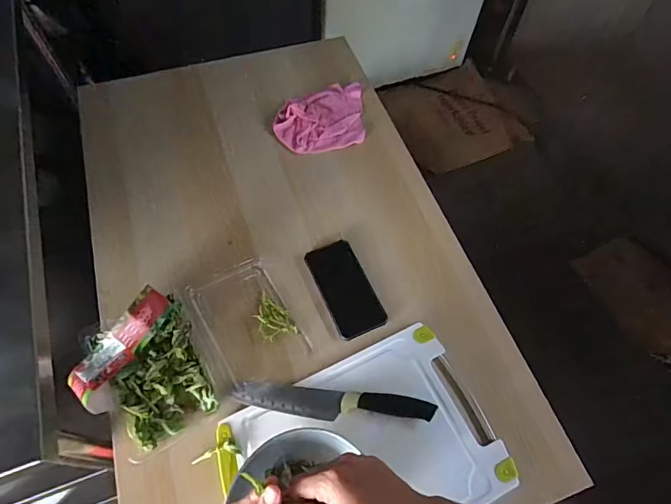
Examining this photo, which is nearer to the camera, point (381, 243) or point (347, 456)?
point (347, 456)

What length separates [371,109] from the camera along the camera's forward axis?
90.3 cm

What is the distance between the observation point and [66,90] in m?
1.007

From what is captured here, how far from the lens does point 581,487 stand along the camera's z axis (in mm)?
569

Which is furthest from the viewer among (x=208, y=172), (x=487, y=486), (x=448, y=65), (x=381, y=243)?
(x=448, y=65)

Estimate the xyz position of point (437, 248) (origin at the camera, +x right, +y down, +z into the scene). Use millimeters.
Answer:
(178, -5, 739)

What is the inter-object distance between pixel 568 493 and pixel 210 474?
47.7cm

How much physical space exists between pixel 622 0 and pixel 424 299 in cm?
139.7

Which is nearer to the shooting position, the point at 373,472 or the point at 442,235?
the point at 373,472

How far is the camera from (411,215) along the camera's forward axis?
772 mm

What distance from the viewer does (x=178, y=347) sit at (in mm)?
612

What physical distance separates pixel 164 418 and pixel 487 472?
1.453ft

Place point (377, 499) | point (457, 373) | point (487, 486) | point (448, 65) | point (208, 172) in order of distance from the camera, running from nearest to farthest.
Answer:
point (377, 499) < point (487, 486) < point (457, 373) < point (208, 172) < point (448, 65)

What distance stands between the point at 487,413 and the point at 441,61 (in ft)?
5.772

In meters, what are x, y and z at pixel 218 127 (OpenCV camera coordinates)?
(-0.238, -0.253, 0.880)

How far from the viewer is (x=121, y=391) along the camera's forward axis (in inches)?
23.10

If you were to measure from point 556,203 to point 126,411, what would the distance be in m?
1.618

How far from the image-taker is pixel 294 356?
63.8 centimetres

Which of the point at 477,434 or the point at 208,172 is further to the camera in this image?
the point at 208,172

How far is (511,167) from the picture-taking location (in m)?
1.958

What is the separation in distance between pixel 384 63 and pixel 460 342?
1732mm

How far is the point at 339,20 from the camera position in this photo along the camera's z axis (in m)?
2.059

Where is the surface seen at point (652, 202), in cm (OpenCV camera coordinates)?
(94.3, -14.6, 125.7)
